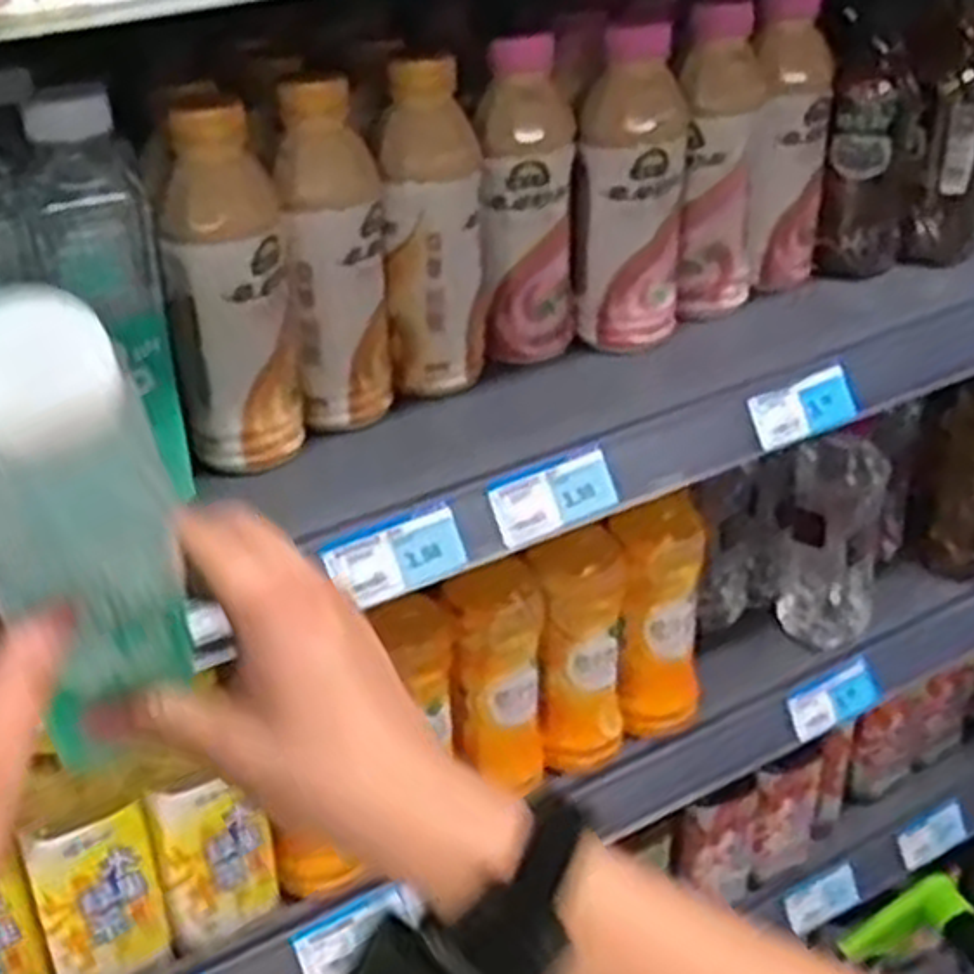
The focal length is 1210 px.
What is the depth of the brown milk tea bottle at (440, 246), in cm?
72.1
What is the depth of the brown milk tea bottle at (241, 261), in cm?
64.8
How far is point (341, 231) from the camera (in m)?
0.649
